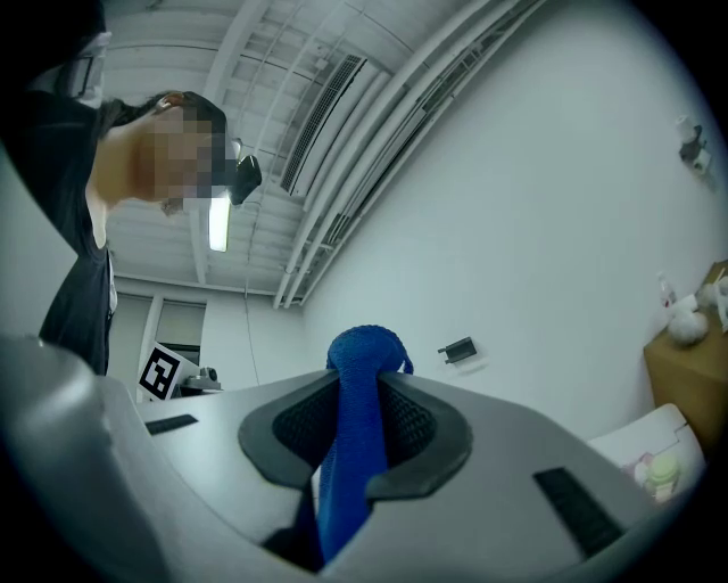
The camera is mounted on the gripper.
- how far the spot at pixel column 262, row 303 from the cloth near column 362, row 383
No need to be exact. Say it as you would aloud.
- three hundred two centimetres
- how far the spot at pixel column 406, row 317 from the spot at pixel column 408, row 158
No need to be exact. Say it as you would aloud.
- one hundred thirty-six centimetres
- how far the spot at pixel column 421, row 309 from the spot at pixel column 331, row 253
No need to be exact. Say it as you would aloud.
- one hundred thirty-four centimetres
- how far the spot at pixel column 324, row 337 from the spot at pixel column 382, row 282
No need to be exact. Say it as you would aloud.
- one hundred twenty-one centimetres
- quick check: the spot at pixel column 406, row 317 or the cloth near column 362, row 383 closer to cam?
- the cloth near column 362, row 383
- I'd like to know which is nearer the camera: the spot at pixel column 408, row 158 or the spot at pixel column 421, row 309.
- the spot at pixel column 421, row 309
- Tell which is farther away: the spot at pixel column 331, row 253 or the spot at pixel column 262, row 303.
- the spot at pixel column 262, row 303
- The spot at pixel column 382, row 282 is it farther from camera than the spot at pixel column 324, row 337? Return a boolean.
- false
